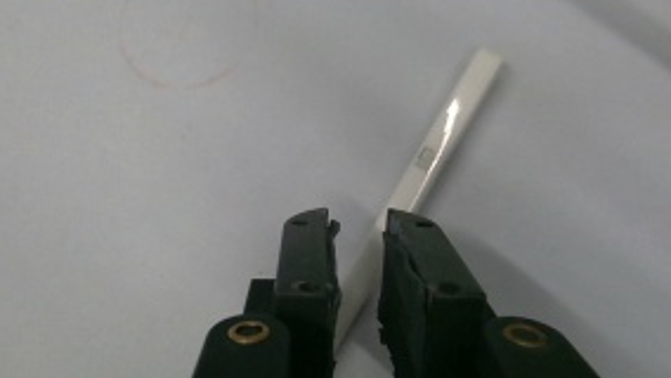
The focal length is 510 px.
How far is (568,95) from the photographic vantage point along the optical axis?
13.0 cm

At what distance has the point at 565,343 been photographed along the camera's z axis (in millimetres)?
68

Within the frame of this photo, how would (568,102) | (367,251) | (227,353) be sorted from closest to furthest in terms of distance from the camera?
(227,353) < (367,251) < (568,102)

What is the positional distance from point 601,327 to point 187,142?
108mm

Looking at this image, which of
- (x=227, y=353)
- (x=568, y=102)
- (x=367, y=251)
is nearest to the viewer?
(x=227, y=353)

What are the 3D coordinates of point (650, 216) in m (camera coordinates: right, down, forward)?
(0.072, 0.006, 0.122)

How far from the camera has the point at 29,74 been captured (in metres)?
0.138

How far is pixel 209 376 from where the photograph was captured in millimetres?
58

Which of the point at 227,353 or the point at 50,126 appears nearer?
the point at 227,353

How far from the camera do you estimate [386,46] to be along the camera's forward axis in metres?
0.135

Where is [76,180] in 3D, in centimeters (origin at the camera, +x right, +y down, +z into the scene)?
(-6.8, -0.2, 13.0)

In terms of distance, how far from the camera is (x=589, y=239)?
0.122 metres

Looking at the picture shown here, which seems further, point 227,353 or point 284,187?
point 284,187

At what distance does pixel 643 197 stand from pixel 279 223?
8.5 cm

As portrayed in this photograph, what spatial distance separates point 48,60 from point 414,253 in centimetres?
11.7

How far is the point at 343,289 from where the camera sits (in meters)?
0.105

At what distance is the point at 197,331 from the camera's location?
0.120m

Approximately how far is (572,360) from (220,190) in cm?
8.9

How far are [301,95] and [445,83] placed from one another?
3.6cm

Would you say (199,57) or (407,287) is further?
(199,57)

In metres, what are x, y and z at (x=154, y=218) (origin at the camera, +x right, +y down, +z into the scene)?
(-0.046, 0.007, 0.127)

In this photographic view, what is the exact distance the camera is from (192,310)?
12.1cm

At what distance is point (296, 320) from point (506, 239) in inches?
2.71
